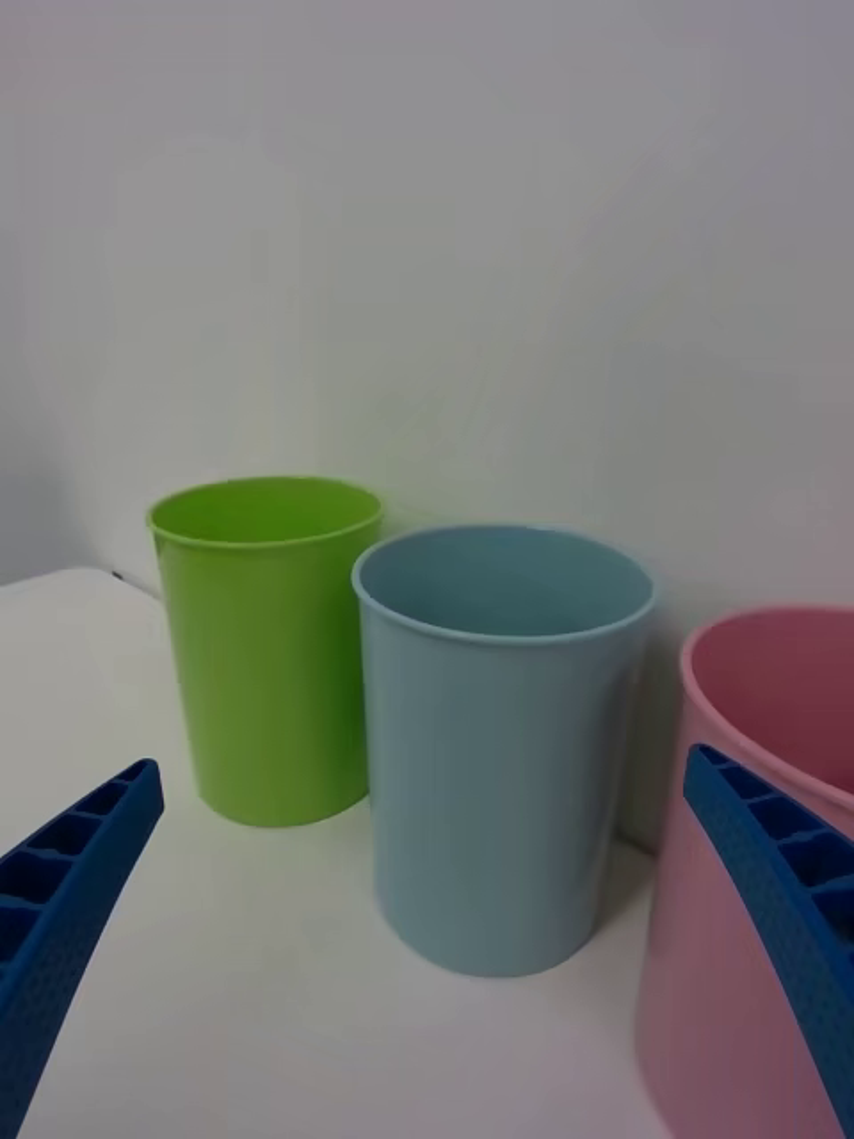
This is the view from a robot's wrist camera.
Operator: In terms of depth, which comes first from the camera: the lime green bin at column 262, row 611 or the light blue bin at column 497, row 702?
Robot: light blue bin
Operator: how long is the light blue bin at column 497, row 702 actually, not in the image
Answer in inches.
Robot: 10.5
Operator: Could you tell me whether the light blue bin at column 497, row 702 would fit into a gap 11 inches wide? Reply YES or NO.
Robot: YES.
